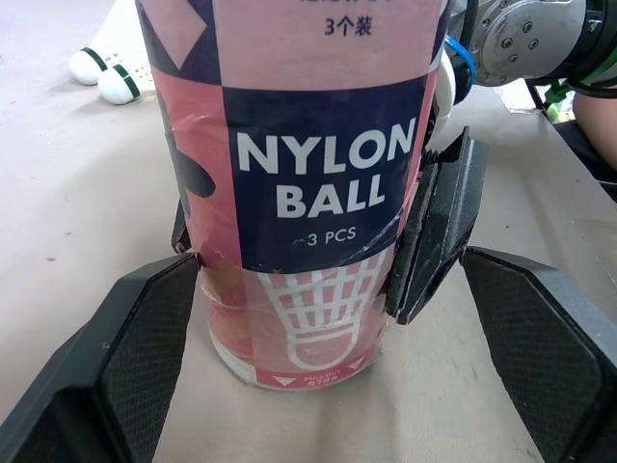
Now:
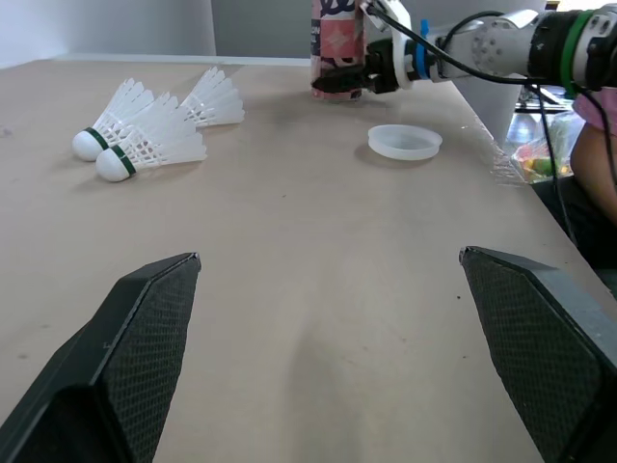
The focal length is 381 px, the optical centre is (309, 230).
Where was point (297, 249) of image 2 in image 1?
hidden
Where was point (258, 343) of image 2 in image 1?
hidden
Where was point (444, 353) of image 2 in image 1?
hidden
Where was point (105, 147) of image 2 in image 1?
[105, 70]
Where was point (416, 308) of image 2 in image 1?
hidden
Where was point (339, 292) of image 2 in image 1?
hidden
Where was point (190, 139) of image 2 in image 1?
hidden
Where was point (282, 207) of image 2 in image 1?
hidden
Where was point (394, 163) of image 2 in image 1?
hidden
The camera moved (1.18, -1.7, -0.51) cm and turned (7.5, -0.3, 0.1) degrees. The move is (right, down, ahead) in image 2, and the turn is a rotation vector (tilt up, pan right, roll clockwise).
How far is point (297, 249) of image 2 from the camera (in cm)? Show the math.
In image 1: hidden, so can't triangulate
Estimated depth: about 22.9 cm
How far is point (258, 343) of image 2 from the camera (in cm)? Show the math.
In image 1: hidden, so can't triangulate
Estimated depth: about 16.9 cm
